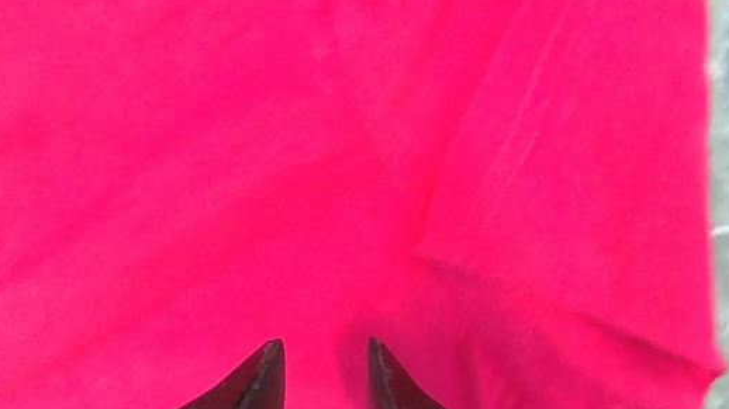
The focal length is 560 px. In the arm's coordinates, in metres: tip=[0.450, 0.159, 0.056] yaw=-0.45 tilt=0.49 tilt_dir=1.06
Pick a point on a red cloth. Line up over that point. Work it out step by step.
Red cloth: pixel (161, 162)
Going straight down, the gripper lands at: (324, 300)
Error right in the picture ≈ -0.047 m
Error up in the picture ≈ 0.045 m
Picture right, in the arm's axes = (cos(yaw), sin(yaw)) = (cos(-0.45), sin(-0.45)) = (0.900, -0.435)
Picture up, in the arm's axes = (-sin(yaw), cos(yaw)) = (0.435, 0.900)
Move = error right × picture right + error up × picture up = -0.047 × (0.900, -0.435) + 0.045 × (0.435, 0.900) = (-0.023, 0.061) m
New position = tip + move = (0.450, 0.159) + (-0.023, 0.061) = (0.427, 0.220) m
Distance to move = √((-0.023)² + 0.061²) = 0.065 m
Already lined up (within 0.02 m)? 0.065 ≥ 0.02, so no
